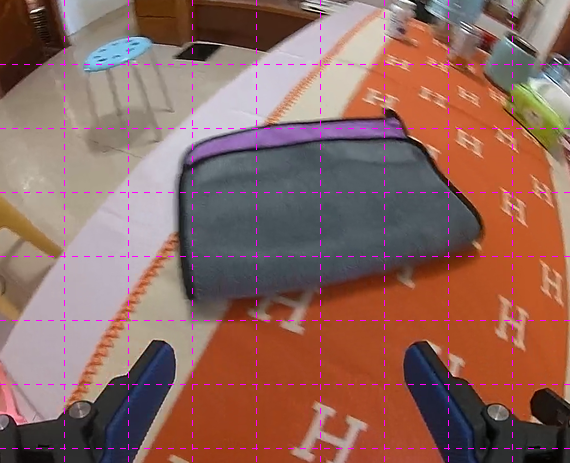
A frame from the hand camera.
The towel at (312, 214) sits 29.3 cm from the camera.
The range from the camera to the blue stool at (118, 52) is 106.2 cm.
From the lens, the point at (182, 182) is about 30.2 cm away.
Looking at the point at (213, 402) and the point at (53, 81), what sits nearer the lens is the point at (213, 402).
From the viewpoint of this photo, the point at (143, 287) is 25.3 cm away.
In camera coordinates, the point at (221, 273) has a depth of 24.0 cm.
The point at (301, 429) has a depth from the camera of 20.1 cm.
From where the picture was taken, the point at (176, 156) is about 33.9 cm away.
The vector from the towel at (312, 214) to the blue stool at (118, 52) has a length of 130.5 cm.
